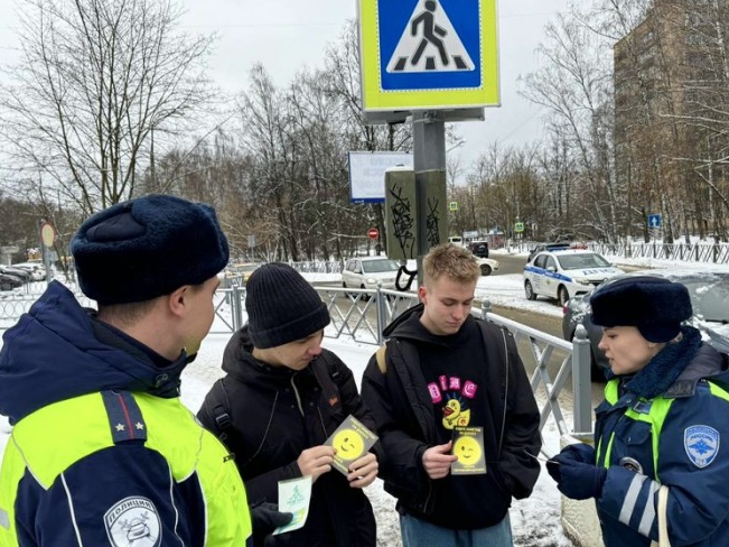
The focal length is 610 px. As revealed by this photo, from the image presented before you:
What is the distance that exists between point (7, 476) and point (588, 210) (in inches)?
2160

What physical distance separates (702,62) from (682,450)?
2901cm

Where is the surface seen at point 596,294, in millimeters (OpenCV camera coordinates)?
(814, 73, 2113)

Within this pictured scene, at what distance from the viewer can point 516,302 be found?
19179 mm

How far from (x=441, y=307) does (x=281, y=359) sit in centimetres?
71

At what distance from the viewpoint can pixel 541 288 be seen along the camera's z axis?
18.9 metres

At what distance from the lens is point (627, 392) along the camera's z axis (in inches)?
78.6

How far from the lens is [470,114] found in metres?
4.04

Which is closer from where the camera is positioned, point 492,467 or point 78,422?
point 78,422

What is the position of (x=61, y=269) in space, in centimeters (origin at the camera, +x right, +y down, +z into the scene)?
(-1932, -21, 4026)

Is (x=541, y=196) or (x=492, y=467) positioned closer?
(x=492, y=467)

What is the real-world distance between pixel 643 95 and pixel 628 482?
35530 millimetres

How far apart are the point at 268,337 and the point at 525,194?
72546 mm

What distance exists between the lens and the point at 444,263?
8.33 feet

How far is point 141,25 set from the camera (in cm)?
1635

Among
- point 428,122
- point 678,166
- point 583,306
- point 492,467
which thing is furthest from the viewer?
point 678,166

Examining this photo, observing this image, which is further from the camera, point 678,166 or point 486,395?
point 678,166

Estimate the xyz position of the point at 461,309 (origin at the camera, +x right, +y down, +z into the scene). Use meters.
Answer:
(0.40, 0.15, 2.48)

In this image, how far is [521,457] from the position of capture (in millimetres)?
2487

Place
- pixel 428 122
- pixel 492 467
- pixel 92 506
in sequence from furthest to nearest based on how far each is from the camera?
1. pixel 428 122
2. pixel 492 467
3. pixel 92 506

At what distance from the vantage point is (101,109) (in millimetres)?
16084

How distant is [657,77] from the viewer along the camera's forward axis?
1254 inches

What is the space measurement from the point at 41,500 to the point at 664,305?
179 centimetres
